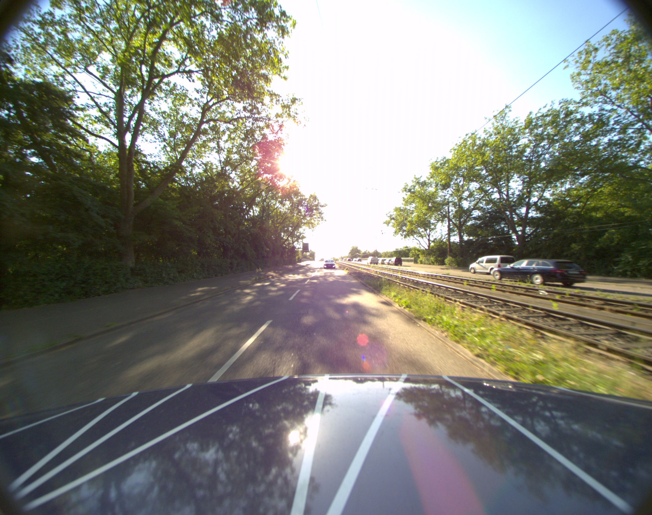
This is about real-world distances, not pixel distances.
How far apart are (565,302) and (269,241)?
3357 centimetres

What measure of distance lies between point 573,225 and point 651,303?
1671 centimetres

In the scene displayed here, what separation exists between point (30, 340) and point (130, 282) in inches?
269

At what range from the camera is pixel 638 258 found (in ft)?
50.2

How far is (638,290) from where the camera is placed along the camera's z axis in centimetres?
1234

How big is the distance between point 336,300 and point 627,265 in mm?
21214

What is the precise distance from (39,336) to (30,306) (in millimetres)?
3612

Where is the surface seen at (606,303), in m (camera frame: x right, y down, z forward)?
(9.42, 1.46, 7.74)

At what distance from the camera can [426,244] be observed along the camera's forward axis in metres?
47.8

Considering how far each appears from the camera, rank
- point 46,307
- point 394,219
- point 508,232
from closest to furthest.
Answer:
point 46,307, point 508,232, point 394,219

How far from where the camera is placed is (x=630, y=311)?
6445mm

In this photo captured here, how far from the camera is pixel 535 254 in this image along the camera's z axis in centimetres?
2298

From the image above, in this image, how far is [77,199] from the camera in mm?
8083

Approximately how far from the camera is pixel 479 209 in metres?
34.2

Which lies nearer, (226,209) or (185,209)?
(185,209)

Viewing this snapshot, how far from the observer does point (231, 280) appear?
57.1ft

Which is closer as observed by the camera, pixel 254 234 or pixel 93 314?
pixel 93 314

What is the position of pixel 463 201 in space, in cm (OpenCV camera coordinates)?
(2045, -876, 3427)

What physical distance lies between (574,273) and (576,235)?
13.4 m

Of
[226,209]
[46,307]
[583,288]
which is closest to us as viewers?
[46,307]

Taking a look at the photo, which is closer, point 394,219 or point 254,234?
point 254,234

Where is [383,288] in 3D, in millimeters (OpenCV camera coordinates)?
(2517, 1261, 10153)

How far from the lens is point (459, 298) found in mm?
9356
